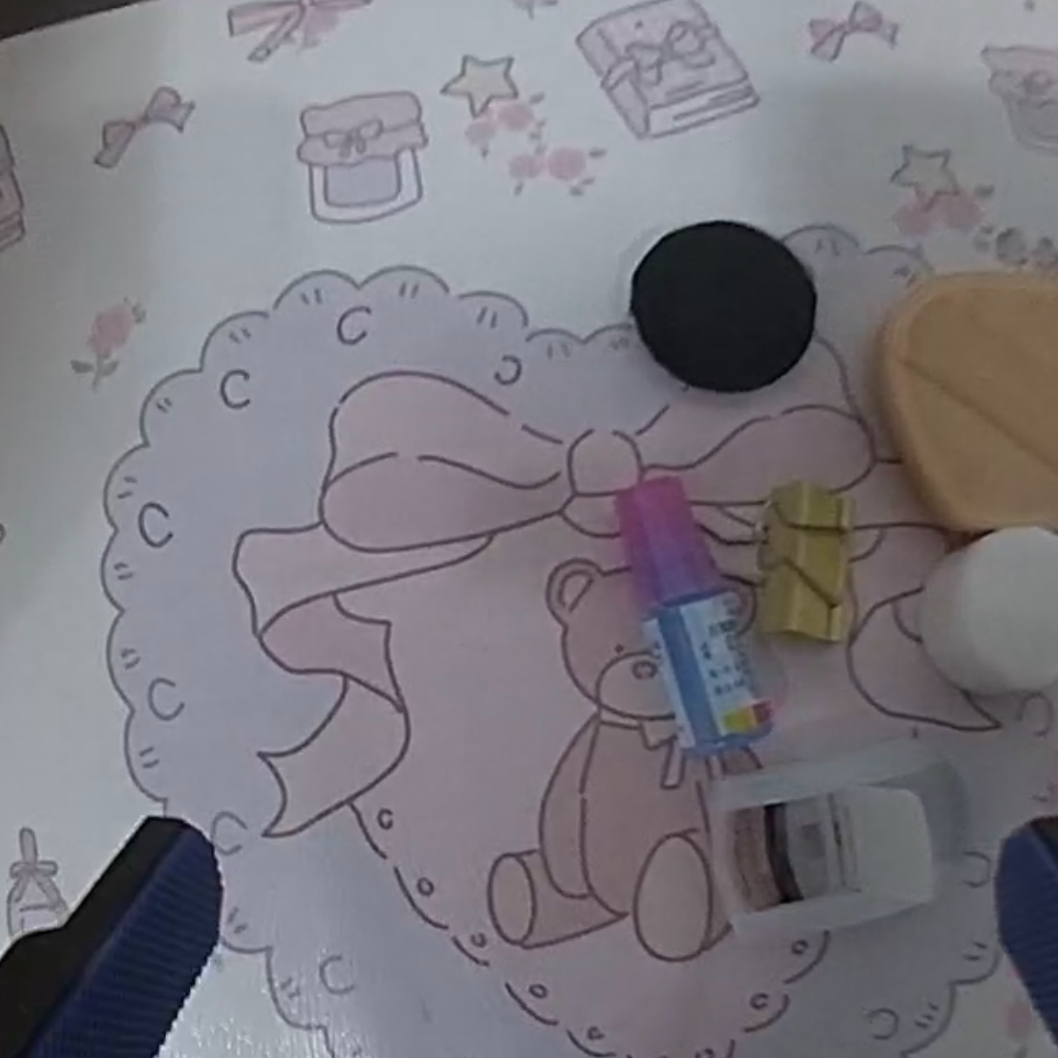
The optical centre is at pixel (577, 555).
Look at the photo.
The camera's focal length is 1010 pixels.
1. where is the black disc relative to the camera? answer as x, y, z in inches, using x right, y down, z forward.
(1.0, -2.1, 8.7)
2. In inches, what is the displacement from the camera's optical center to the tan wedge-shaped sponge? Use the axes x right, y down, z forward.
(3.4, -1.4, 8.4)
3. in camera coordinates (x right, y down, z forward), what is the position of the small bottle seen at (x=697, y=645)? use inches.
(0.7, 0.8, 7.8)
